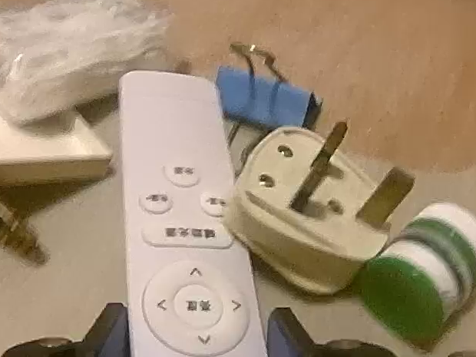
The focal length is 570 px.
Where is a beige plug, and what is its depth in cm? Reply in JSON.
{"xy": [309, 216], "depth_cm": 16.5}
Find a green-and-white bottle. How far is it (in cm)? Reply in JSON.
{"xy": [432, 276], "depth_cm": 14.8}
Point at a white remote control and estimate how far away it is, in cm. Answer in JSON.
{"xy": [189, 262], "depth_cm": 15.9}
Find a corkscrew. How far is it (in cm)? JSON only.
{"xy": [16, 229], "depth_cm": 18.1}
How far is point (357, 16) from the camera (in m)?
0.29
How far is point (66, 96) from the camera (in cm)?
22.1
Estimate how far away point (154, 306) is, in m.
0.15
